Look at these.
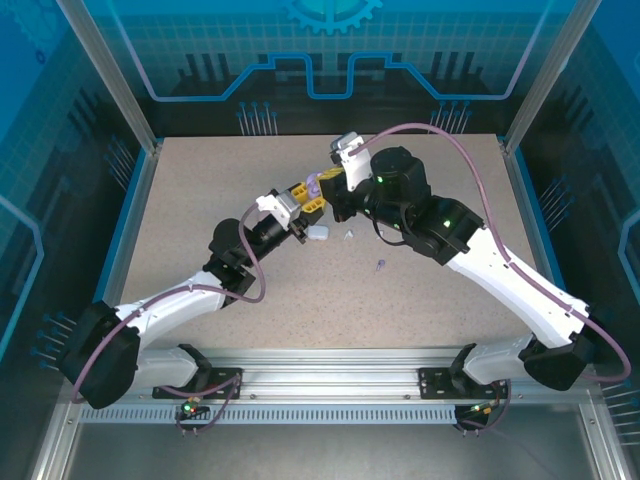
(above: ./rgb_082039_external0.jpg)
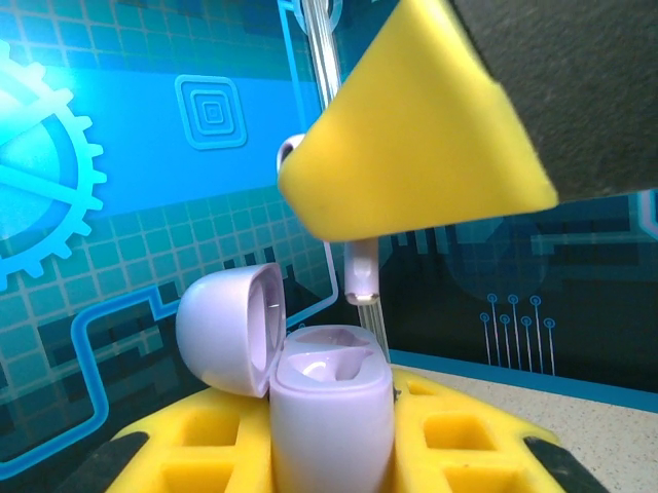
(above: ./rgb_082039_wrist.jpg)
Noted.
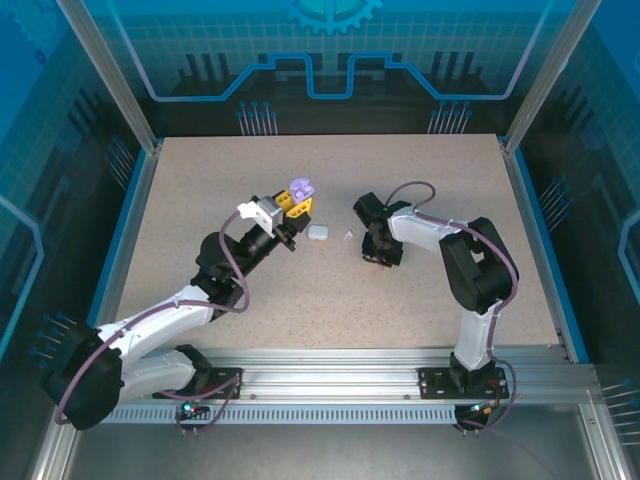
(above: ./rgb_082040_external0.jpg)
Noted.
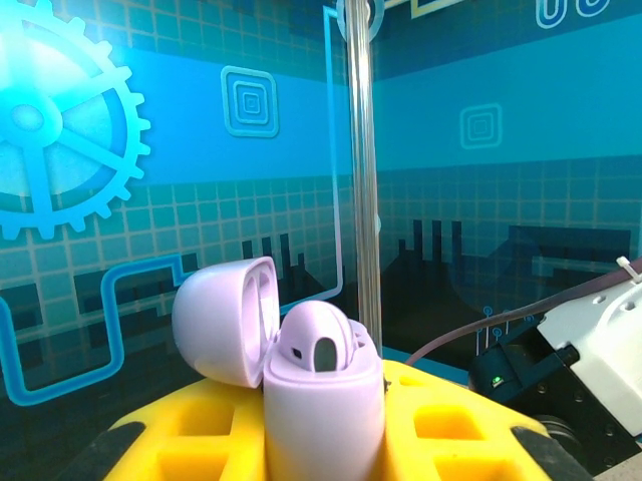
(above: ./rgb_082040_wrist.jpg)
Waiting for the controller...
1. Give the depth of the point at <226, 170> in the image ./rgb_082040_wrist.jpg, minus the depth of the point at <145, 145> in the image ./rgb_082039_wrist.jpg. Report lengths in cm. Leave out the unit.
9.1
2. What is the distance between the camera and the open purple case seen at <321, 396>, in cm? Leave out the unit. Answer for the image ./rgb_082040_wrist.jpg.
5.7
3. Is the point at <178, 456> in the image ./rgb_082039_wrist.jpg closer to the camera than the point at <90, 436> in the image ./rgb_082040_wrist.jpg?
Yes.
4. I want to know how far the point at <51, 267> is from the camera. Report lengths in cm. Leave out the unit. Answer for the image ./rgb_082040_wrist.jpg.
48.7
